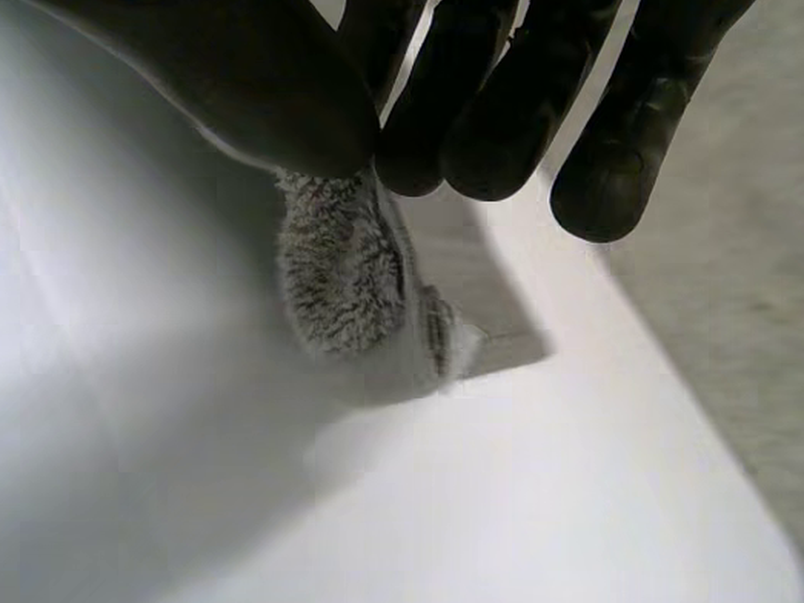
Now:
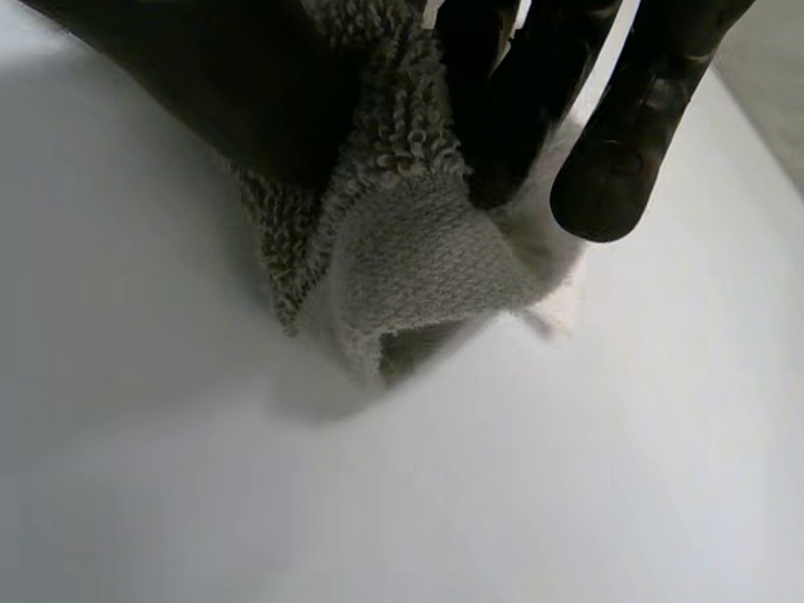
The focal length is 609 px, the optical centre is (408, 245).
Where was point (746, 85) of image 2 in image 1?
[684, 361]
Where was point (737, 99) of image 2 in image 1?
[677, 371]
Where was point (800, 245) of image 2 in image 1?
[729, 519]
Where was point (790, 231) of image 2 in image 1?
[719, 505]
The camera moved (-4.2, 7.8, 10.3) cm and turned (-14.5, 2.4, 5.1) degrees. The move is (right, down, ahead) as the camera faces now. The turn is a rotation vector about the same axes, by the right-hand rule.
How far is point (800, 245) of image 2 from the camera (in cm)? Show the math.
Same point in image 1: (729, 519)
Lens distortion: small
Corrected for the turn = (729, 519) rotated by (14.5, -2.4, -5.1) degrees = (691, 321)
Disparity in x = 691 - 800 = -109 px
Pixels from centre = 691 - 408 = 283 px
Depth = (focal length * move right - pixels from centre * move ahead) / disparity = (609 * (-4.2) - 283 * 10.3) / (-109) = (-2557.8 - 2914.9) / (-109) = -5472.7 / (-109) = 50.2 cm
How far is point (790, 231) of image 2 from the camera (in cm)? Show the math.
Same point in image 1: (719, 505)
Lens distortion: small
Corrected for the turn = (719, 505) rotated by (14.5, -2.4, -5.1) degrees = (682, 310)
Disparity in x = 682 - 790 = -108 px
Pixels from centre = 682 - 408 = 274 px
Depth = (focal length * move right - pixels from centre * move ahead) / disparity = (609 * (-4.2) - 274 * 10.3) / (-108) = (-2557.8 - 2822.2) / (-108) = -5380 / (-108) = 49.8 cm
